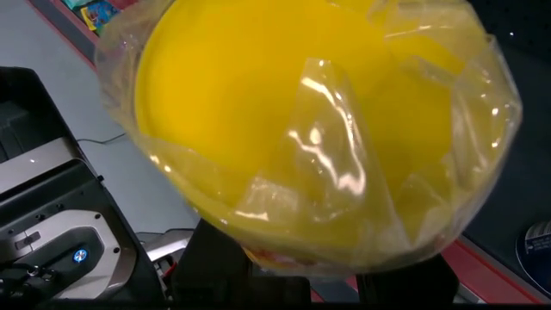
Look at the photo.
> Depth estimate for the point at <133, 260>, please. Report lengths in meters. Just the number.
0.37
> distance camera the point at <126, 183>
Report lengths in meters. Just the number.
1.30
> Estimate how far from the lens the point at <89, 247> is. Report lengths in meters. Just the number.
0.38
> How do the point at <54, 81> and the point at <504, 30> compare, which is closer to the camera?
point at <504, 30>
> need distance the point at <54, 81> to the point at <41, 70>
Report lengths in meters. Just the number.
0.13
